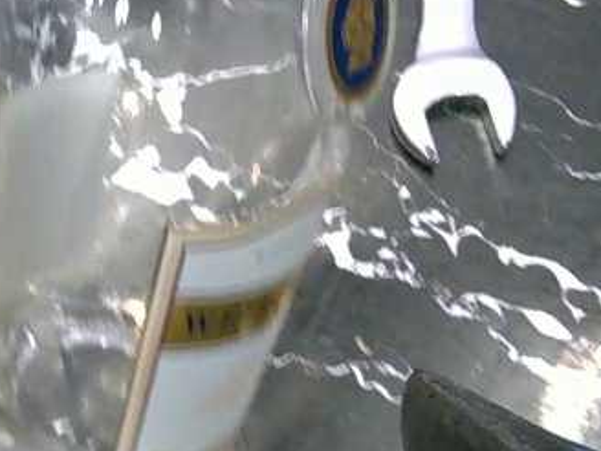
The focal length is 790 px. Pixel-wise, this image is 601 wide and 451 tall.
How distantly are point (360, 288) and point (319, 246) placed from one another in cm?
2.1

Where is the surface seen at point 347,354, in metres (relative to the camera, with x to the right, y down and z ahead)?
(0.015, 0.044, 0.271)

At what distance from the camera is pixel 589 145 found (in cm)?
30.4

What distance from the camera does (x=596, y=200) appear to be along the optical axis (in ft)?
0.967

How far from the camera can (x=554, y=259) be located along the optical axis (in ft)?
0.939

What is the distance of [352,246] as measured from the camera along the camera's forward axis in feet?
0.941

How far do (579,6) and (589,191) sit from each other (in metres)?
0.078

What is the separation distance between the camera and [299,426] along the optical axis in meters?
0.261

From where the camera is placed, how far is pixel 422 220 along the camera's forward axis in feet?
0.954

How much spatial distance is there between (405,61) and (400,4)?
2.7 centimetres

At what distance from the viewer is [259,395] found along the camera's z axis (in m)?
0.265

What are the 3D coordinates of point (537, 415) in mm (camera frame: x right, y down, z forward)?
(75, 61, 264)

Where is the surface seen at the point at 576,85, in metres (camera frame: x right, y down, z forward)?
(0.099, -0.051, 0.314)

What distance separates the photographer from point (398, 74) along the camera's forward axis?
31.4 centimetres

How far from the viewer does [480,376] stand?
269mm
